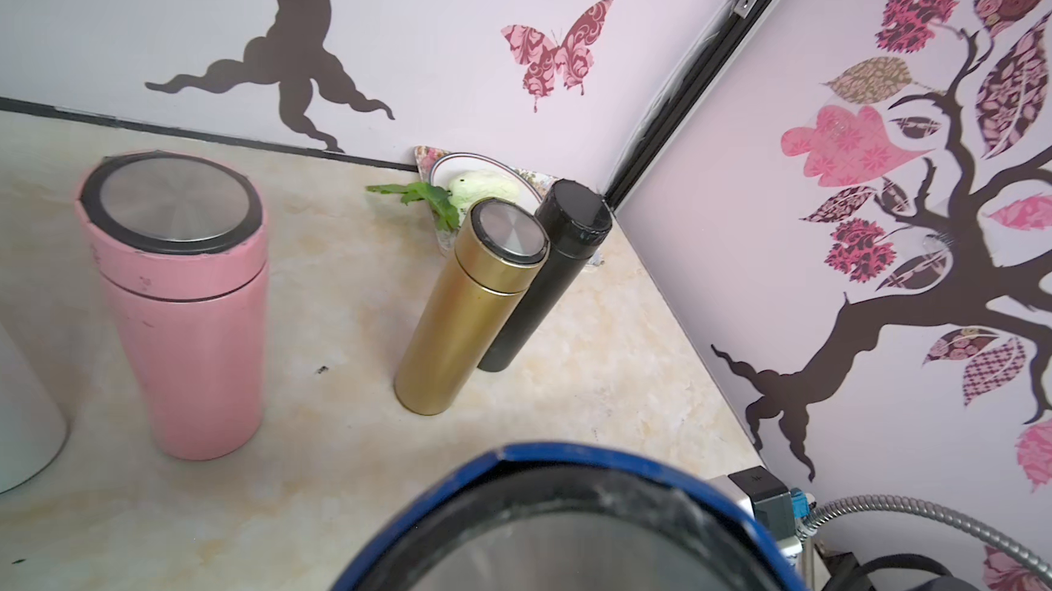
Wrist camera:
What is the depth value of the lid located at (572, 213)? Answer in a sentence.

Seen from the camera, the lid located at (572, 213) lies at a depth of 33.8 cm.

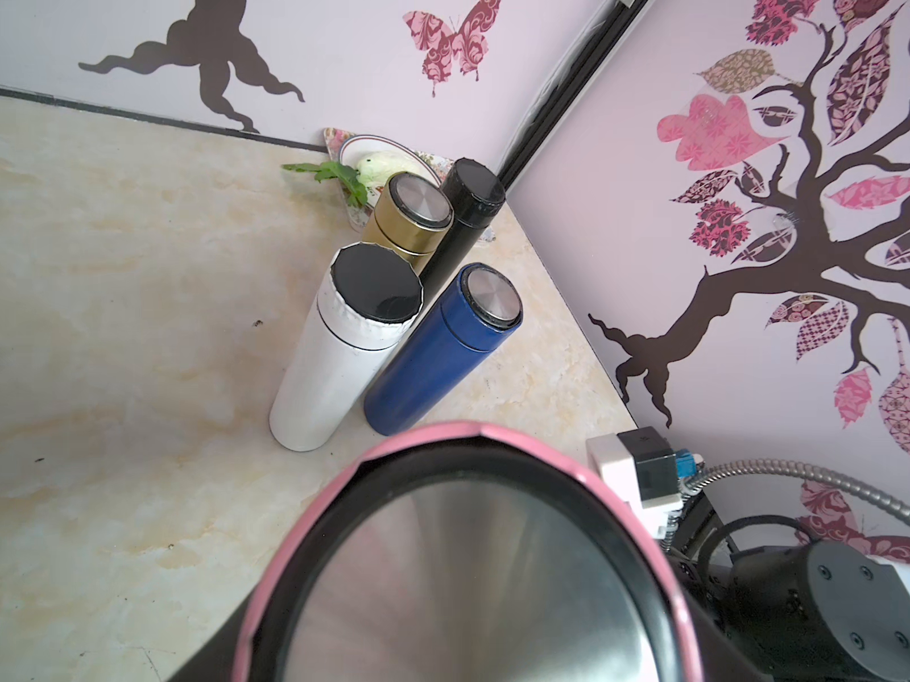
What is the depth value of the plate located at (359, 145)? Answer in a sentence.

Seen from the camera, the plate located at (359, 145) lies at a depth of 65.4 cm.

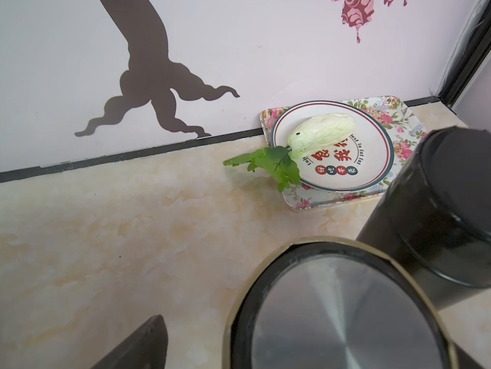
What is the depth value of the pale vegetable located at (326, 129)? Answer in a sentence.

Seen from the camera, the pale vegetable located at (326, 129) lies at a depth of 37.2 cm.

